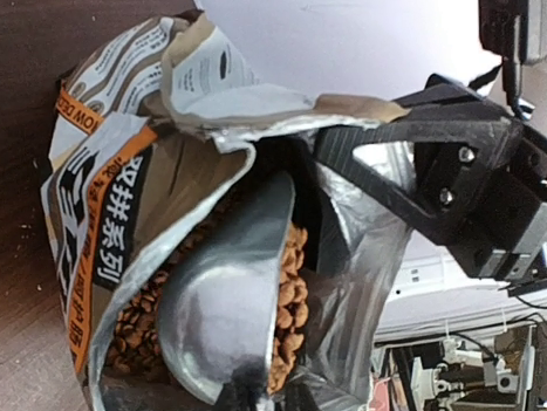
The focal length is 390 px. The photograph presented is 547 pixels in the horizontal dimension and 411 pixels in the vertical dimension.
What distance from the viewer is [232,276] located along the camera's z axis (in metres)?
0.101

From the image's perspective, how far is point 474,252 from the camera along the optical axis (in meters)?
0.158

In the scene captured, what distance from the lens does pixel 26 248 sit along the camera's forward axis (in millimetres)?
267

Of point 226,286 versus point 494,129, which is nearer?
point 226,286

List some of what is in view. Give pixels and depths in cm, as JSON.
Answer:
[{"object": "steel scoop", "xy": [217, 320], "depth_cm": 9.7}]

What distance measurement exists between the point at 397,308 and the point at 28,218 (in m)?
0.663

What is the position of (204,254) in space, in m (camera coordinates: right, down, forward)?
(-0.019, 0.014, 0.106)

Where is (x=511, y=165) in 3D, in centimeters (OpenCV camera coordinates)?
(10.6, -1.7, 15.3)

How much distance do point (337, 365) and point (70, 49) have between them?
14.72 inches

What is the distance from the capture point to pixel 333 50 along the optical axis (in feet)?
1.987

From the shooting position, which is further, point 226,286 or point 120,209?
point 120,209

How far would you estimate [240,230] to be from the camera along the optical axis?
11.4cm

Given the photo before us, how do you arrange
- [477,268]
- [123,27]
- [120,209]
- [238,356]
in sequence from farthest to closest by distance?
[123,27] → [477,268] → [120,209] → [238,356]

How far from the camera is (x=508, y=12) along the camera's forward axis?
0.131 meters

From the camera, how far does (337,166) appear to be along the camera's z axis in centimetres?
15.6

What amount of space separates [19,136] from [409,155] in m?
0.298

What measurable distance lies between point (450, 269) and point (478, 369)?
0.928 metres

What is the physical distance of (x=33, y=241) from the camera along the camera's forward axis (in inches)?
10.81
